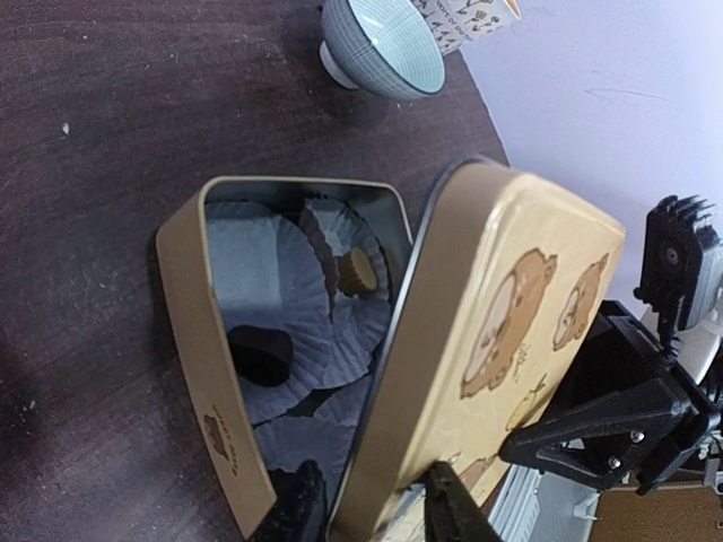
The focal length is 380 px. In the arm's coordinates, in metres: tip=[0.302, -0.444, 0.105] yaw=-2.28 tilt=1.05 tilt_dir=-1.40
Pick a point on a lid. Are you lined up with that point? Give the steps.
Lid: pixel (513, 262)
Going straight down, the gripper lands at: (375, 479)
Gap right in the image ≈ -0.015 m, ignoring height (the point only appears right of the landing spot because of the viewpoint)
Gap up in the image ≈ 0.045 m
Image right, in the arm's axes = (cos(yaw), sin(yaw)) = (cos(-2.28), sin(-2.28)) = (-0.651, -0.759)
Image up, in the arm's axes = (-sin(yaw), cos(yaw)) = (0.759, -0.651)
Move = gap right × image right + gap up × image up = -0.015 × (-0.651, -0.759) + 0.045 × (0.759, -0.651) = (0.044, -0.018) m
Goal = tip + move = (0.302, -0.444) + (0.044, -0.018) = (0.346, -0.462) m
Length of the move = √(0.044² + (-0.018)²) = 0.048 m
Lined up (within 0.02 m)? 0.048 ≥ 0.02, so no
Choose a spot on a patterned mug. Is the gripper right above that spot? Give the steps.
Patterned mug: pixel (458, 22)
Going straight down, the gripper lands at: (375, 479)
Gap right in the image ≈ 0.128 m
Gap up in the image ≈ 0.346 m
Image right, in the arm's axes = (cos(yaw), sin(yaw)) = (cos(-2.28), sin(-2.28)) = (-0.651, -0.759)
Image up, in the arm's axes = (-sin(yaw), cos(yaw)) = (0.759, -0.651)
Move = gap right × image right + gap up × image up = 0.128 × (-0.651, -0.759) + 0.346 × (0.759, -0.651) = (0.179, -0.322) m
Goal = tip + move = (0.302, -0.444) + (0.179, -0.322) = (0.481, -0.766) m
Length of the move = √(0.179² + (-0.322)²) = 0.368 m
Lined up (within 0.02 m)? 0.368 ≥ 0.02, so no
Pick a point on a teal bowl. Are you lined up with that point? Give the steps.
Teal bowl: pixel (369, 47)
Going straight down, the gripper lands at: (375, 479)
Gap right in the image ≈ 0.027 m
Gap up in the image ≈ 0.211 m
Image right, in the arm's axes = (cos(yaw), sin(yaw)) = (cos(-2.28), sin(-2.28)) = (-0.651, -0.759)
Image up, in the arm's axes = (-sin(yaw), cos(yaw)) = (0.759, -0.651)
Move = gap right × image right + gap up × image up = 0.027 × (-0.651, -0.759) + 0.211 × (0.759, -0.651) = (0.143, -0.158) m
Goal = tip + move = (0.302, -0.444) + (0.143, -0.158) = (0.445, -0.602) m
Length of the move = √(0.143² + (-0.158)²) = 0.213 m
Lined up (within 0.02 m)? 0.213 ≥ 0.02, so no
